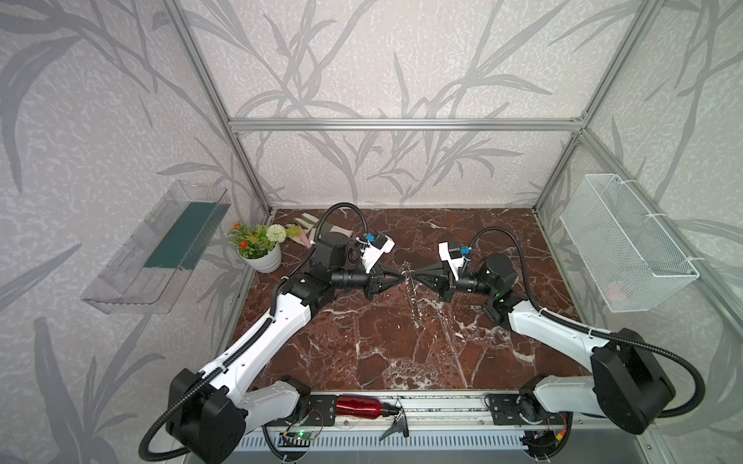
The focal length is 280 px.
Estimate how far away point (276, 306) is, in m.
0.510
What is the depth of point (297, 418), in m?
0.667
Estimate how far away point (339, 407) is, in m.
0.725
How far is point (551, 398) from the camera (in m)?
0.608
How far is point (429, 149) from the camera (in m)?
1.078
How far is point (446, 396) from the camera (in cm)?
78.3
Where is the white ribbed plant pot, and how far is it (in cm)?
(269, 263), 97.8 cm
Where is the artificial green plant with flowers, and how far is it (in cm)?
(255, 241), 88.4 cm
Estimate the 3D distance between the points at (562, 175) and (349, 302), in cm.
94.9
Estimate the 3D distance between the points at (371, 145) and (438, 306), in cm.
62.4
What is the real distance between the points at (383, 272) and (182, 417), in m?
0.409
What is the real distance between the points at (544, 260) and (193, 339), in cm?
119.7
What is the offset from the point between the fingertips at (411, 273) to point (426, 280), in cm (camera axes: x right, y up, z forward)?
3.8, -1.7, 0.4
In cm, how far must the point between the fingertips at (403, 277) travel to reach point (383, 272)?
6.9
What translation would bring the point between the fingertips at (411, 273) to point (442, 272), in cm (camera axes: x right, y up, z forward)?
7.0, 0.9, -3.3
